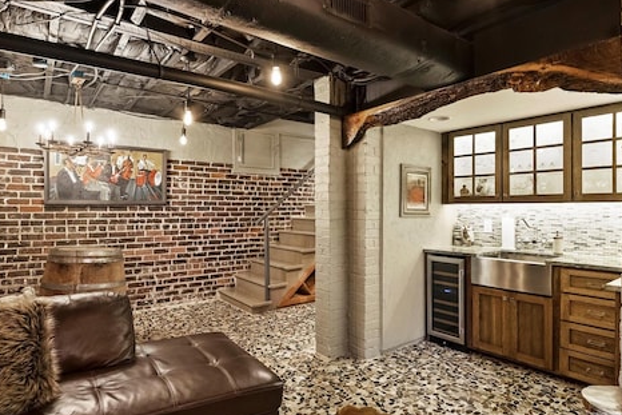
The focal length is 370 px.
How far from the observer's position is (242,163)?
5372 millimetres

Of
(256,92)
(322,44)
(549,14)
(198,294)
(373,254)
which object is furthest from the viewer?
(198,294)

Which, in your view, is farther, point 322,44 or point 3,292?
point 3,292

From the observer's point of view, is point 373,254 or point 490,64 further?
point 373,254

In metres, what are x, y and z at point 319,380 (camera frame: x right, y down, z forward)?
(0.06, 1.31, 2.83)

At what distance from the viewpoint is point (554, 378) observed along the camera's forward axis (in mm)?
2928

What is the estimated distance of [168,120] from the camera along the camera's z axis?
15.7ft

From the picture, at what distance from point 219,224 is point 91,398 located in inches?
146

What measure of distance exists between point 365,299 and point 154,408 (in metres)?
1.97

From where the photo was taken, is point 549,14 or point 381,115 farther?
point 381,115

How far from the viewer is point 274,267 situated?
4.90 metres

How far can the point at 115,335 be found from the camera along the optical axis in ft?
6.78

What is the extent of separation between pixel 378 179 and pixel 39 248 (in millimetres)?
3771

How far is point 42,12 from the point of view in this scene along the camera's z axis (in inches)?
92.2

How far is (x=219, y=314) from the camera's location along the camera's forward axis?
4.50m

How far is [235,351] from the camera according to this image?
2.22 metres

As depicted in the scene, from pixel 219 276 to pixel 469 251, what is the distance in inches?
132

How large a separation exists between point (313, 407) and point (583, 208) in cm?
287

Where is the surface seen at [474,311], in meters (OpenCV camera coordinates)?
(1.46, 0.93, 3.38)

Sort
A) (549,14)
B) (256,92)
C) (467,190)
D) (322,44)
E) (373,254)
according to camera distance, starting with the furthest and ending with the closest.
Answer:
(467,190), (373,254), (256,92), (549,14), (322,44)

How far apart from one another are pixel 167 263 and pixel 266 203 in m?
1.65

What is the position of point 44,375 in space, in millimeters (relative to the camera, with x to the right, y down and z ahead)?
(-1168, 737, 1600)

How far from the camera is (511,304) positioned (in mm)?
3154
